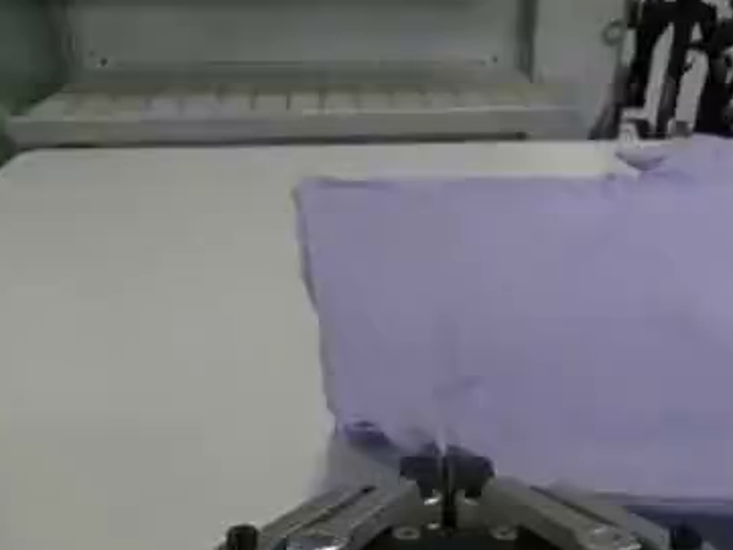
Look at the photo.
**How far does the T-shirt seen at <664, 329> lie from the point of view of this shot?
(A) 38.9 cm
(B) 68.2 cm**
(A) 38.9 cm

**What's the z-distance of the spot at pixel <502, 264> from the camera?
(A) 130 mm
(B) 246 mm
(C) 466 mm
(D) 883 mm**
(C) 466 mm

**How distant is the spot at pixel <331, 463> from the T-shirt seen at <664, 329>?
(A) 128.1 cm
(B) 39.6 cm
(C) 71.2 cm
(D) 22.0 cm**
(D) 22.0 cm

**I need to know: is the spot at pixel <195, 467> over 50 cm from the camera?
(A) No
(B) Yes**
(A) No

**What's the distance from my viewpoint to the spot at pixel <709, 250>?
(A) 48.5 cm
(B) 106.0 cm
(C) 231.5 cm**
(A) 48.5 cm

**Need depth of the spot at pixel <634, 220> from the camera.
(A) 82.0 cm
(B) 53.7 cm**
(B) 53.7 cm

